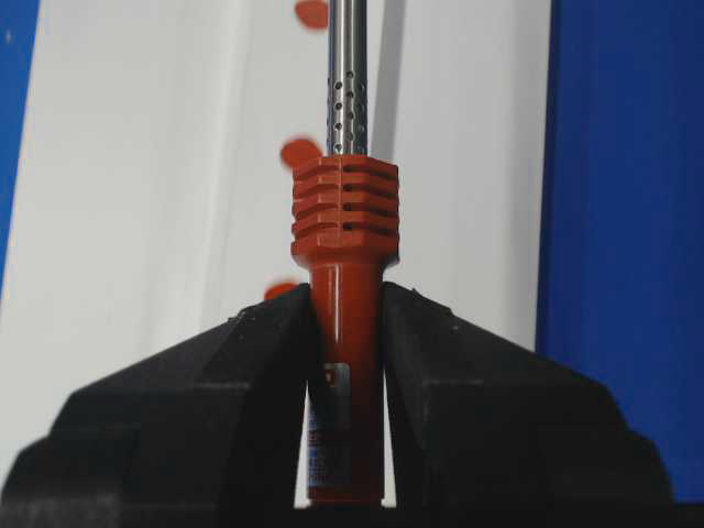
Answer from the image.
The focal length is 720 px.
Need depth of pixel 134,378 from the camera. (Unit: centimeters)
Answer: 8.7 centimeters
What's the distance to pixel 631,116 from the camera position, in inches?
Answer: 13.5 inches
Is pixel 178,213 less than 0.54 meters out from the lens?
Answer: yes
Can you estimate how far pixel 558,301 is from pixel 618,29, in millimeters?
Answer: 136 millimeters
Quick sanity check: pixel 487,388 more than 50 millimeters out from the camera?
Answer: yes
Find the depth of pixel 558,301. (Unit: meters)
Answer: 0.327 meters
